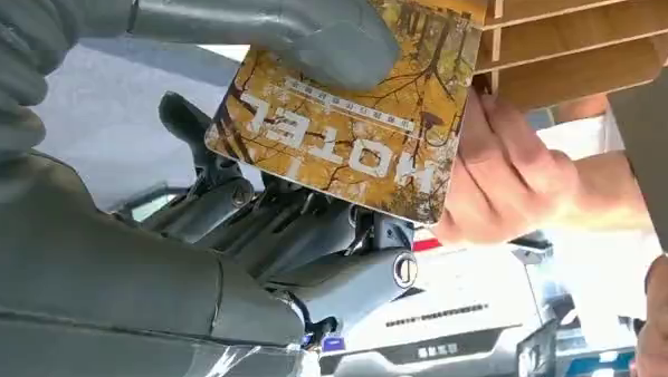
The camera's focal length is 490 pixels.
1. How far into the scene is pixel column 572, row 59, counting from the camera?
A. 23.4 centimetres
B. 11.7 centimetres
A
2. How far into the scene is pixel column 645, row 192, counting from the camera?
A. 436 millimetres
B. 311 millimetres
B
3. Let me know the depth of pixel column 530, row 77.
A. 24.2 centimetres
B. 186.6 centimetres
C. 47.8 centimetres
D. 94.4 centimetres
A
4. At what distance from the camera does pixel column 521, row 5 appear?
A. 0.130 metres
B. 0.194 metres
B
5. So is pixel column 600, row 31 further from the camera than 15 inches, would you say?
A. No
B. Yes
A
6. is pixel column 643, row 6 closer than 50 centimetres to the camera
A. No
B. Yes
B
